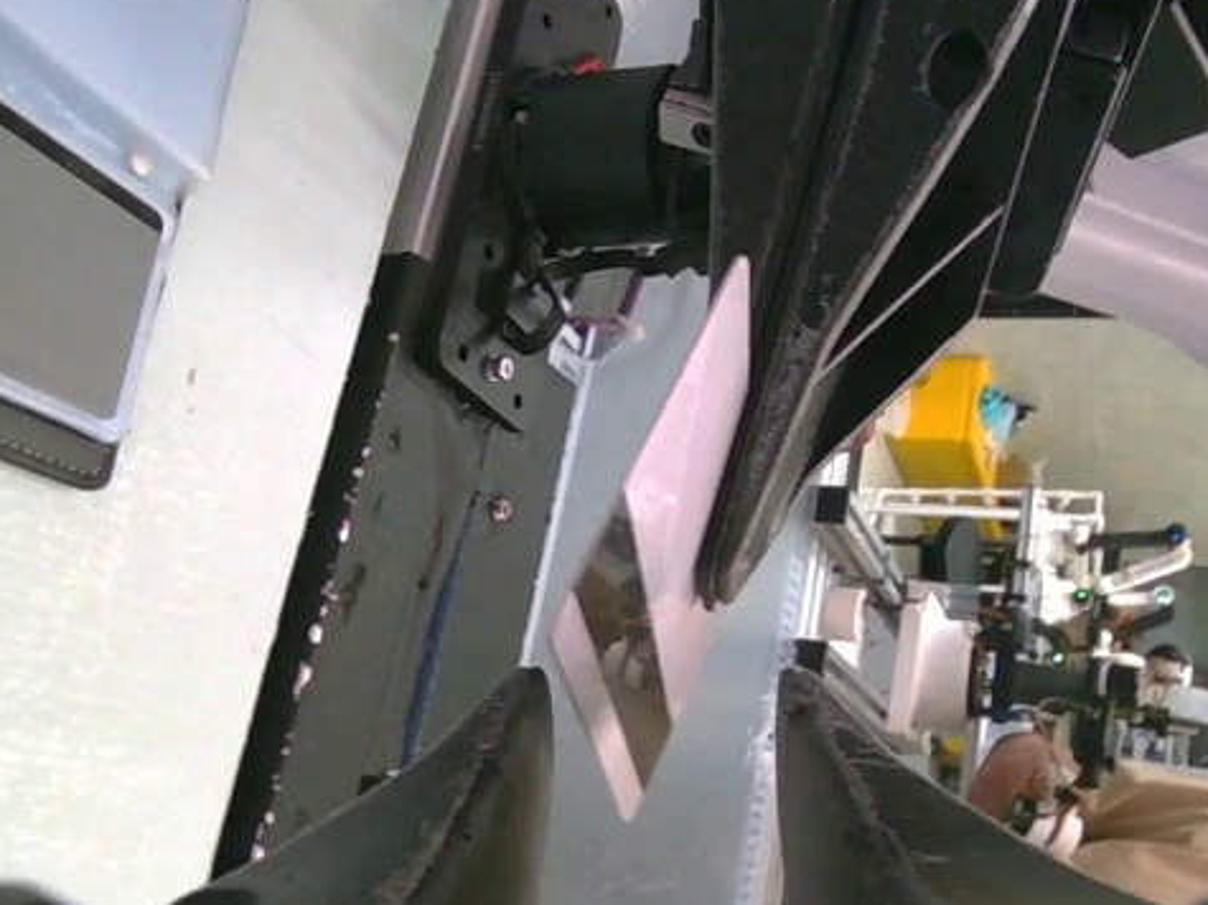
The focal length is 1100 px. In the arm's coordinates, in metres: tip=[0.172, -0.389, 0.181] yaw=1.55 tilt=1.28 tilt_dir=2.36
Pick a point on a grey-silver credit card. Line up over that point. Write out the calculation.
Grey-silver credit card: pixel (631, 621)
Going straight down, the gripper lands at: (653, 685)
Error right in the picture ≈ -0.007 m
Error up in the picture ≈ 0.010 m
Picture right, in the arm's axes = (cos(yaw), sin(yaw)) = (cos(1.55), sin(1.55)) = (0.021, 1.000)
Picture up, in the arm's axes = (-sin(yaw), cos(yaw)) = (-1.000, 0.021)
Move = error right * picture right + error up * picture up = -0.007 * (0.021, 1.000) + 0.010 * (-1.000, 0.021) = (-0.010, -0.007) m
Goal = tip + move = (0.172, -0.389) + (-0.010, -0.007) = (0.162, -0.396) m
Distance to move = sqrt((-0.010)^2 + (-0.007)^2) = 0.012 m
Lined up already (within 0.02 m)? 0.012 < 0.02, so yes
